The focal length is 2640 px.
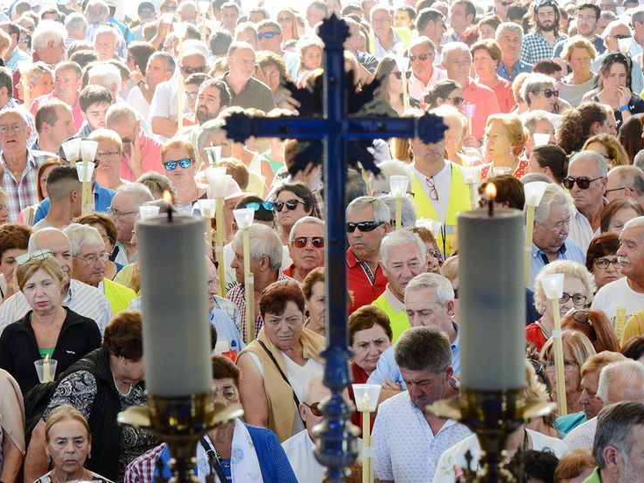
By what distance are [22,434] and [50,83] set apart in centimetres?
1426

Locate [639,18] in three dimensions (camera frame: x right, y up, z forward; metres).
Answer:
(3.92, 2.75, 32.54)

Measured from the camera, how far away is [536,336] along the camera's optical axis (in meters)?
13.1

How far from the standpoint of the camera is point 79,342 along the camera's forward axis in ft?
42.7

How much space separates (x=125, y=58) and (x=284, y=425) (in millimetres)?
22727

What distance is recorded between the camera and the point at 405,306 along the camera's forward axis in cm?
1289

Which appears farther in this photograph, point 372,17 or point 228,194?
point 372,17

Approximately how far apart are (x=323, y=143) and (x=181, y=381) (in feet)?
2.05

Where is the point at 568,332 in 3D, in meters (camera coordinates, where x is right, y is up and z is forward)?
(1.17, -0.43, 12.50)

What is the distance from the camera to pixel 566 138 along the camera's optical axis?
20342 millimetres

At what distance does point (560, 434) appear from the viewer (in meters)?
11.6

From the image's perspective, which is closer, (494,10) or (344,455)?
(344,455)

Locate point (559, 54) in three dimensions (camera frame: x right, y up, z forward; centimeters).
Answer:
(286, 226, 3180)

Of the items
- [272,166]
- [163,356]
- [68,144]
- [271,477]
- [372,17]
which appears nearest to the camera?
[163,356]

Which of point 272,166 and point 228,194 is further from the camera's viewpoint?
point 272,166

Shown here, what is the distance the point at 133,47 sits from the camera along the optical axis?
31.0m

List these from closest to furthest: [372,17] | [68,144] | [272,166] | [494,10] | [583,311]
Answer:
1. [583,311]
2. [68,144]
3. [272,166]
4. [372,17]
5. [494,10]

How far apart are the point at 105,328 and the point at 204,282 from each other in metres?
8.27

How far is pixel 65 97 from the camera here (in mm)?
25148

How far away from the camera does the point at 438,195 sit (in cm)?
1755

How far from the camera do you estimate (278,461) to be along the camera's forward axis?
11.0 meters

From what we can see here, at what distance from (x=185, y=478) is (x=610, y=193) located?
44.5 ft

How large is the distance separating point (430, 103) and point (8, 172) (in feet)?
17.4
